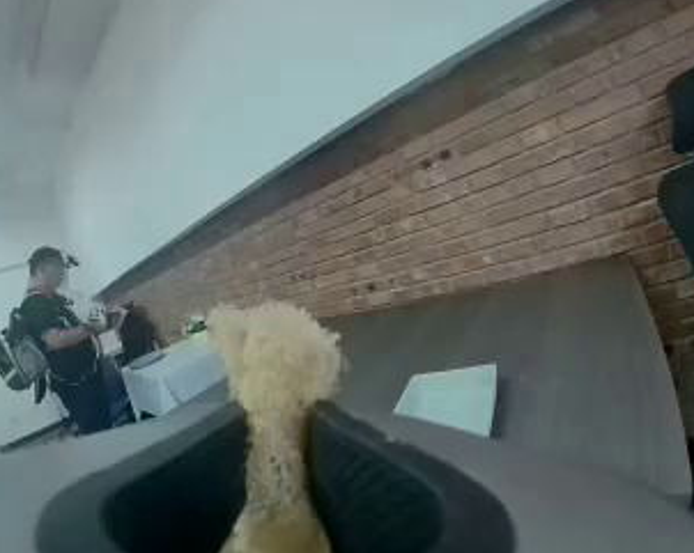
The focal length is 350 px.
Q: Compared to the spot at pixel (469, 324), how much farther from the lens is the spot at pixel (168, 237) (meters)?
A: 1.029 meters.
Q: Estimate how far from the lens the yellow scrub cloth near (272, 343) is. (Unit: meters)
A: 0.113 meters.
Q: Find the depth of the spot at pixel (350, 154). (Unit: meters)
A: 1.242 meters.
